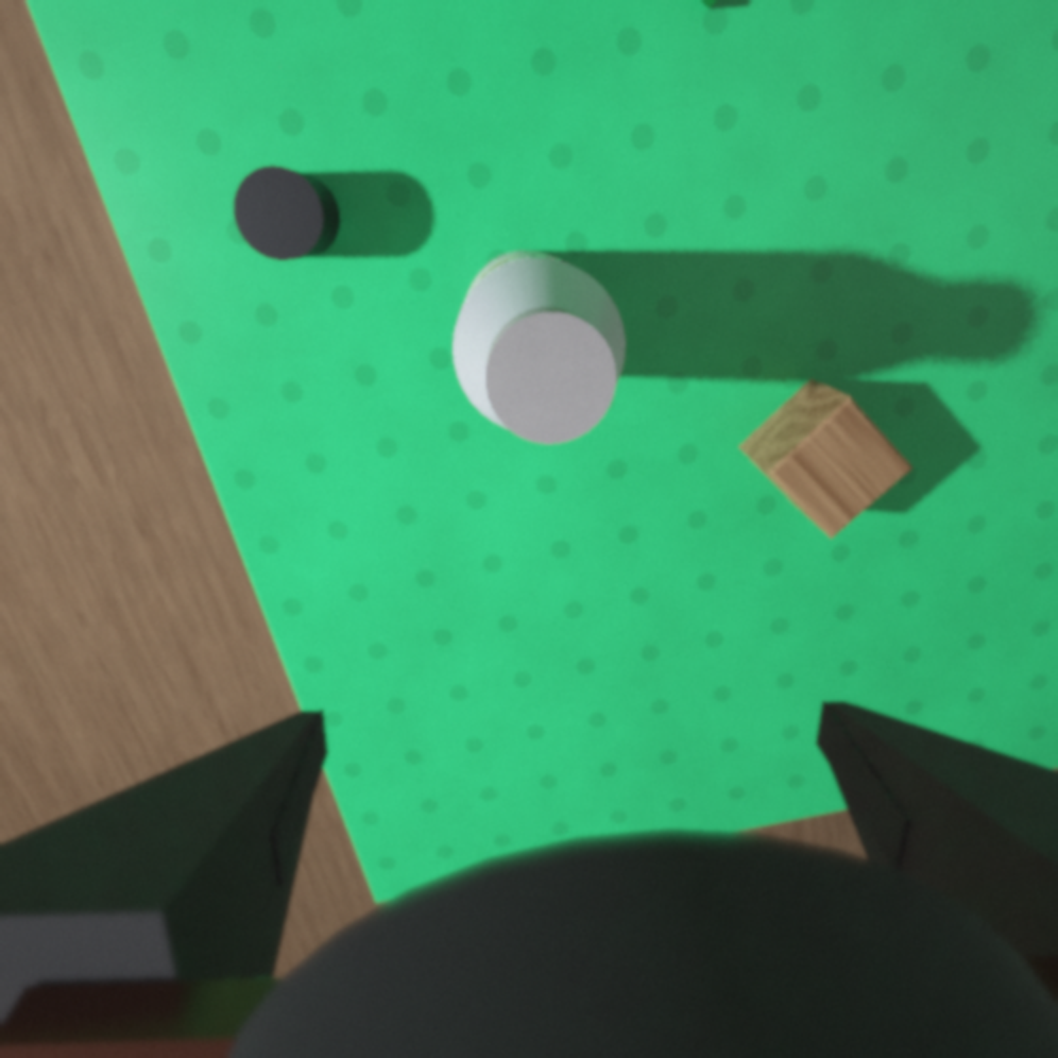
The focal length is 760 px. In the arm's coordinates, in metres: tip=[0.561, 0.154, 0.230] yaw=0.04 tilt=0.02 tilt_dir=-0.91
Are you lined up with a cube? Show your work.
Cube: at (826, 456)
Going straight down, the gripper lands at: (522, 402)
Gap right in the picture ~ 0.118 m
Gap up in the picture ~ -0.014 m
Picture right, in the arm's axes = (cos(yaw), sin(yaw)) = (cos(0.04), sin(0.04)) = (0.999, 0.040)
Picture up, in the arm's axes = (-sin(yaw), cos(yaw)) = (-0.040, 0.999)
Move = gap right * picture right + gap up * picture up = 0.118 * (0.999, 0.040) + (-0.014) * (-0.040, 0.999) = (0.118, -0.009) m
Goal = tip + move = (0.561, 0.154) + (0.118, -0.009) = (0.679, 0.145) m
Distance to move = sqrt(0.118**2 + (-0.009)**2) = 0.118 m
Lined up (within 0.02 m)? 0.118 >= 0.02, so no
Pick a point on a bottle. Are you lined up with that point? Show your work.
Bottle: at (539, 350)
Going straight down, the gripper lands at: (522, 402)
Gap right in the picture ~ -0.001 m
Gap up in the picture ~ 0.044 m
Picture right, in the arm's axes = (cos(yaw), sin(yaw)) = (cos(0.04), sin(0.04)) = (0.999, 0.040)
Picture up, in the arm's axes = (-sin(yaw), cos(yaw)) = (-0.040, 0.999)
Move = gap right * picture right + gap up * picture up = -0.001 * (0.999, 0.040) + 0.044 * (-0.040, 0.999) = (-0.003, 0.044) m
Goal = tip + move = (0.561, 0.154) + (-0.003, 0.044) = (0.558, 0.198) m
Distance to move = sqrt((-0.003)**2 + 0.044**2) = 0.044 m
Lined up (within 0.02 m)? 0.044 >= 0.02, so no
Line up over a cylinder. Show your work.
Cylinder: at (286, 214)
Going straight down, the gripper lands at: (522, 402)
Gap right in the picture ~ -0.083 m
Gap up in the picture ~ 0.074 m
Picture right, in the arm's axes = (cos(yaw), sin(yaw)) = (cos(0.04), sin(0.04)) = (0.999, 0.040)
Picture up, in the arm's axes = (-sin(yaw), cos(yaw)) = (-0.040, 0.999)
Move = gap right * picture right + gap up * picture up = -0.083 * (0.999, 0.040) + 0.074 * (-0.040, 0.999) = (-0.086, 0.071) m
Goal = tip + move = (0.561, 0.154) + (-0.086, 0.071) = (0.475, 0.225) m
Distance to move = sqrt((-0.086)**2 + 0.071**2) = 0.112 m
Lined up to begin with (within 0.02 m)? 0.112 >= 0.02, so no
